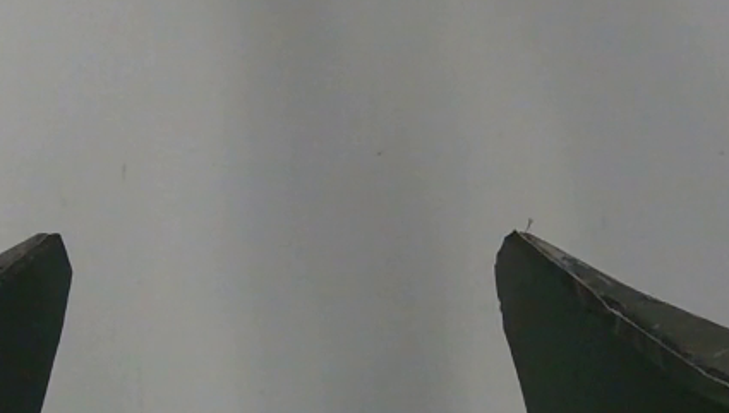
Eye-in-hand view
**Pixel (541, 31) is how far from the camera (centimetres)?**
Looks like 45.7 cm.

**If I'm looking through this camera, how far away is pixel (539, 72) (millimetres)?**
The depth is 450 mm.

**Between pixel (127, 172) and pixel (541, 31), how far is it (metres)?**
It comes to 0.264 m.

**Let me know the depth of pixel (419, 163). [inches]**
Close to 17.1 in.

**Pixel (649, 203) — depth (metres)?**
Close to 0.434 m.

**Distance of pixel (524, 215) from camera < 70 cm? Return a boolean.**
true

